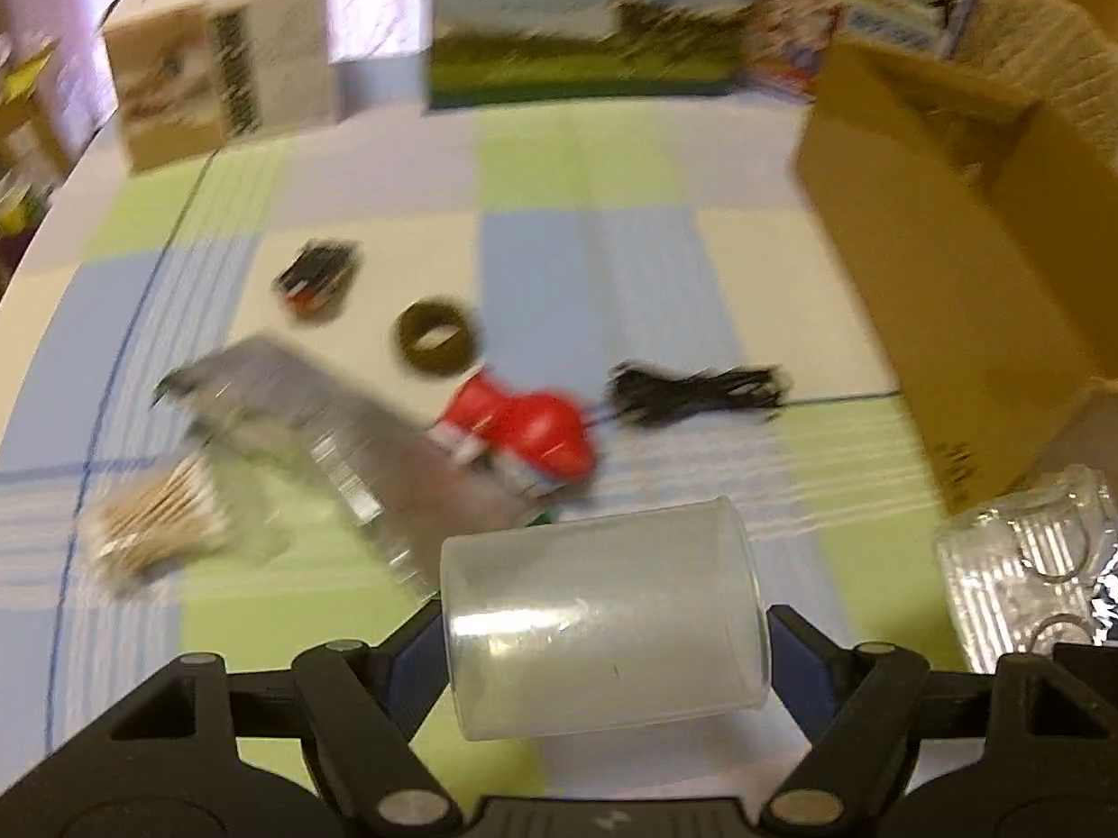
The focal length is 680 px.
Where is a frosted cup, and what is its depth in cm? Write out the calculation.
Location: (628, 617)
Endpoints: (589, 520), (619, 726)
Size in pixels = √((619 - 589)² + (726 - 520)²) = 208 px
True size ≈ 4.7 cm
Distance = focal length × true size / size in pixels = 680 × 4.7 / 208 = 15.4 cm
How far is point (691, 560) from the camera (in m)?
0.146
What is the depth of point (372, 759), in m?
0.068
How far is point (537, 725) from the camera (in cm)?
13.7
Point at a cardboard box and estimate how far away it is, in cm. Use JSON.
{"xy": [1049, 328], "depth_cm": 24.0}
